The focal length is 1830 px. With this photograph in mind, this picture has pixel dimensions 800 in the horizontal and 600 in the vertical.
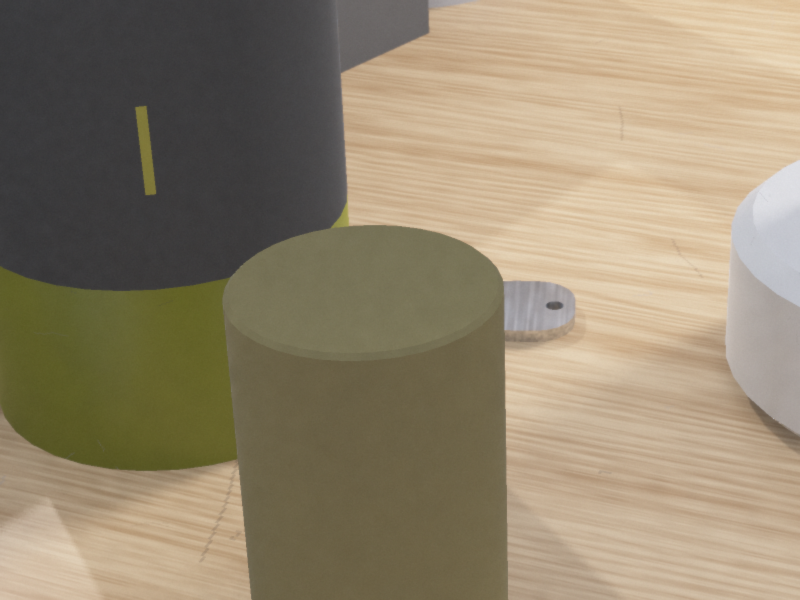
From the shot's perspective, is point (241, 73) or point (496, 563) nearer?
point (496, 563)

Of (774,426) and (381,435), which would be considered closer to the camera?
(381,435)

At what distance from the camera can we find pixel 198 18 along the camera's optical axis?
317mm

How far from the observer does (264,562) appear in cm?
25.0

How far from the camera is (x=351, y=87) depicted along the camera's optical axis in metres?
0.529

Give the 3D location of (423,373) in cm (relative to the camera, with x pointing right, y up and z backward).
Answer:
(0.3, -0.9, -22.9)

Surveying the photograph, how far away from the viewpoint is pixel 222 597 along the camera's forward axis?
1.056 ft

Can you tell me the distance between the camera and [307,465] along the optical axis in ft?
0.772

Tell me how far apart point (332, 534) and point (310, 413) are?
0.060ft

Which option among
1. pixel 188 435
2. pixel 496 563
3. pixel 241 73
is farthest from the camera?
pixel 188 435

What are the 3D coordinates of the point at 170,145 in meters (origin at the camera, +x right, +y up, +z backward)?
(-0.041, 0.027, -0.326)

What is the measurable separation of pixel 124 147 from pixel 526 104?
0.683ft

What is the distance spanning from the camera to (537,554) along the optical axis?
0.329 metres

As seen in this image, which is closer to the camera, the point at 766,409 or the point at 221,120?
the point at 221,120

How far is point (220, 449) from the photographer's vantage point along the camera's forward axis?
358 millimetres

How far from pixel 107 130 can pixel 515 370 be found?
108 millimetres

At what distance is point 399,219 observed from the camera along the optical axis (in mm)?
452

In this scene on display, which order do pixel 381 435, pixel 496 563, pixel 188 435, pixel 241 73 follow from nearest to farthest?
1. pixel 381 435
2. pixel 496 563
3. pixel 241 73
4. pixel 188 435

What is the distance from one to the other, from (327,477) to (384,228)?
0.040 meters

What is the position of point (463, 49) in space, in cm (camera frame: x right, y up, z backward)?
(1.9, 7.6, -55.3)

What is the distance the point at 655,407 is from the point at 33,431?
0.125 meters

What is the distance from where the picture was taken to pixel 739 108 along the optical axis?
1.656ft
